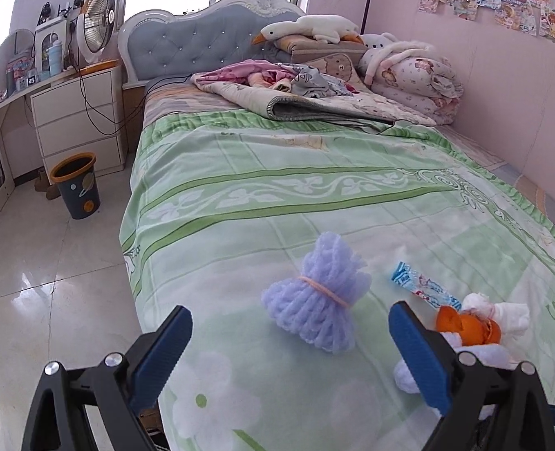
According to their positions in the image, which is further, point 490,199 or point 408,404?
point 490,199

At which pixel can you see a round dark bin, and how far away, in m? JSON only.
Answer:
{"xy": [77, 185], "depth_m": 0.921}

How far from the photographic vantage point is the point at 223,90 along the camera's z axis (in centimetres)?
75.7

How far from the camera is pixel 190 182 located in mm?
310

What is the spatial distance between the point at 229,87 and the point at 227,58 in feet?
3.43

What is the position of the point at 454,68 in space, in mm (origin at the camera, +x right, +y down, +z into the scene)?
(1243, -1164, 1203)

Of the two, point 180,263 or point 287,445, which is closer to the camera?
point 287,445

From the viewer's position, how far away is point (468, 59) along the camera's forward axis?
1.06 m

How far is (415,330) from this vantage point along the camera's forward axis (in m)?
0.08

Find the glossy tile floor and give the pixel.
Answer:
(45,286)

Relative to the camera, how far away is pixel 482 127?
1180 mm

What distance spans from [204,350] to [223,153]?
30.2 cm

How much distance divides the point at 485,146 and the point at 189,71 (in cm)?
206.6

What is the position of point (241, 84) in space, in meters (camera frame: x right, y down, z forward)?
(-0.143, -0.547, 0.857)

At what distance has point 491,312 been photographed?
16.0 centimetres

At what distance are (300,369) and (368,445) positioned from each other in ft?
0.23

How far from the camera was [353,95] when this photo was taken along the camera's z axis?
1.05 metres

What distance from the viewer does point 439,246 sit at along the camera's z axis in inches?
10.88

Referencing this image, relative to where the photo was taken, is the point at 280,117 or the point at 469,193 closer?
the point at 469,193
